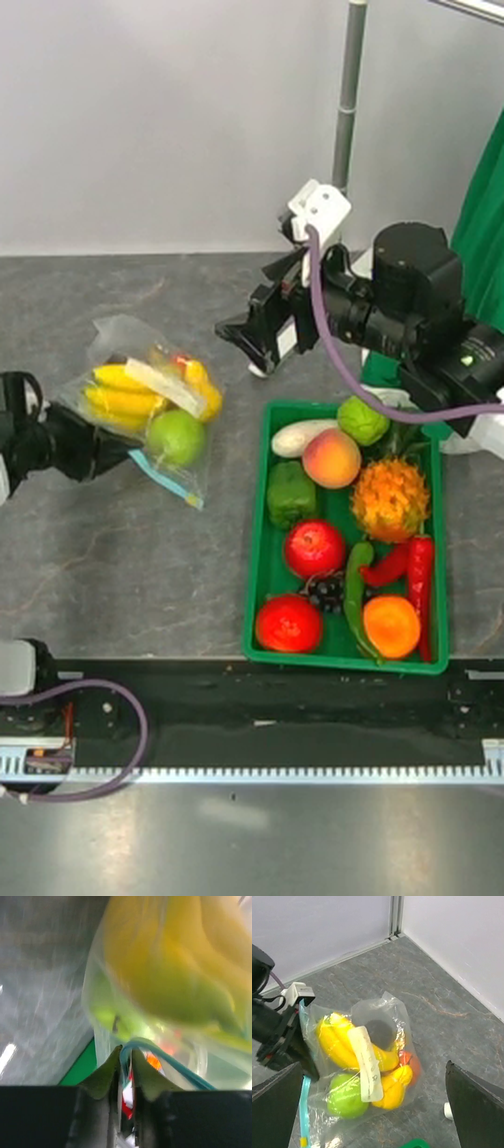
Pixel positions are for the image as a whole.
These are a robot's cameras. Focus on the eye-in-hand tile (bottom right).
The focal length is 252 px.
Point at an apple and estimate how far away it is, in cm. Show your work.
Location: (344, 1095)
Endpoints: (348, 1073), (348, 1118)
Apparent size = 1118 − 1073 = 45 px
Physical size ≈ 7.8 cm
Depth = focal length × physical size / apparent size = 252 × 7.8 / 45 = 43.7 cm
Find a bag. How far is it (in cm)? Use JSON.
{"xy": [365, 1057], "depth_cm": 39.0}
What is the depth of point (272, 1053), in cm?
37.5
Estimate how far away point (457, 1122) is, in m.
0.128
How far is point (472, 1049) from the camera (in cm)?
57.7
